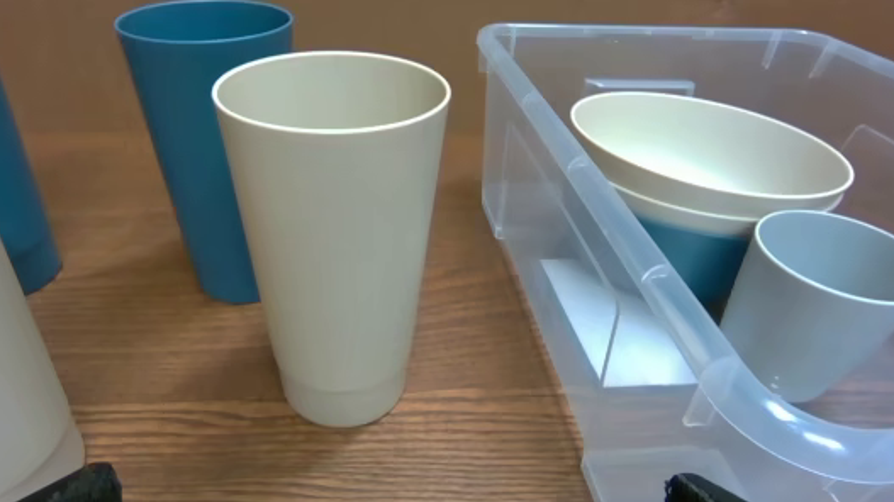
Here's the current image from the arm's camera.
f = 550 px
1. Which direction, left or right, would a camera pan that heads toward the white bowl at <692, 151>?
right
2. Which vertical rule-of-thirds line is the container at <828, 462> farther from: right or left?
left
